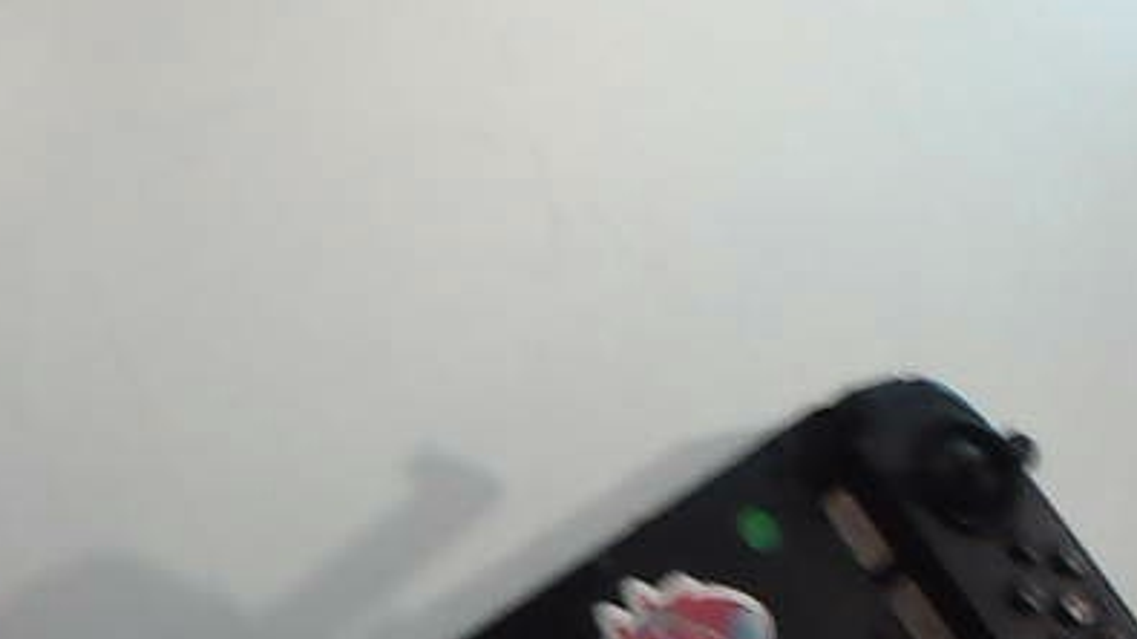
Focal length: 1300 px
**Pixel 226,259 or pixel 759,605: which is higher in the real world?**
Pixel 759,605 is higher.

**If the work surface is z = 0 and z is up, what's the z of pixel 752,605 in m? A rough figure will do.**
It's 0.03 meters up.

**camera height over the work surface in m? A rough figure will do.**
It's 0.30 meters up.

